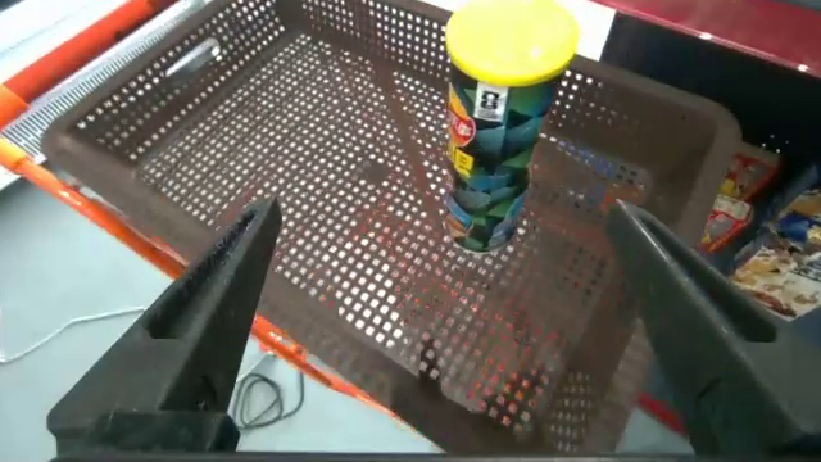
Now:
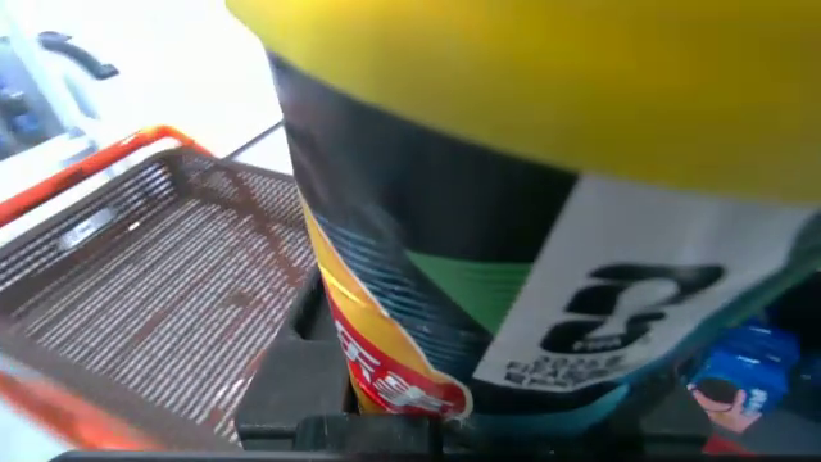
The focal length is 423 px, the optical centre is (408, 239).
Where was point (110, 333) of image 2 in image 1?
[231, 188]
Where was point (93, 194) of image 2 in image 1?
[196, 18]
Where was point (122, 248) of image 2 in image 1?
[232, 89]
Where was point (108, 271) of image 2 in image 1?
[220, 116]
